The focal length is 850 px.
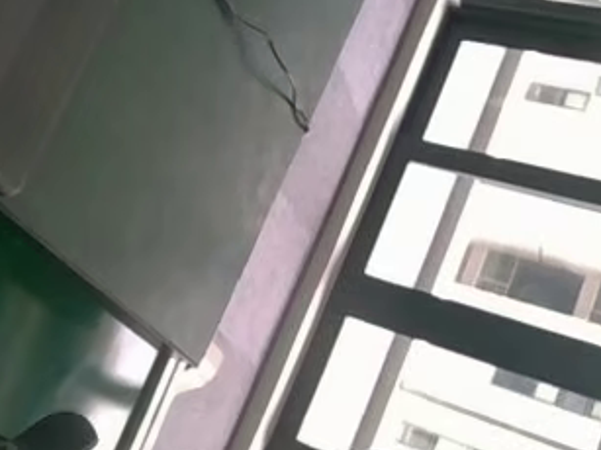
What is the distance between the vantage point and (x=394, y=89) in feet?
6.766

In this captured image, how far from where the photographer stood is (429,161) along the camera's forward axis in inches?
90.24

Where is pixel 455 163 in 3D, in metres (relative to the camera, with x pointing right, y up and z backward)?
(0.393, 0.158, -2.286)

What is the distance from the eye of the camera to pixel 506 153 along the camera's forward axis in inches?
90.28

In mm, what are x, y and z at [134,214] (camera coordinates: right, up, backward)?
(-103, 6, -513)

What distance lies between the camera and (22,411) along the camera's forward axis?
517 mm

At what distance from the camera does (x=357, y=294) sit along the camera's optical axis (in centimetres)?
216.3

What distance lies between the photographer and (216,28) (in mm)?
540

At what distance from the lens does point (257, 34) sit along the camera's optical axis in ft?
1.914

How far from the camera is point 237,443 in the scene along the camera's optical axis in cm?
180.1

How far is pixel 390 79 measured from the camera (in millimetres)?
2069

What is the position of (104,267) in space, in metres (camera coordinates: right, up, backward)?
(-0.119, -0.026, -0.500)

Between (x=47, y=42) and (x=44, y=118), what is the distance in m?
0.034

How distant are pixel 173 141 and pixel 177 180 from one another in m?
0.030

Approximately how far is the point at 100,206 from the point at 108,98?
63 mm
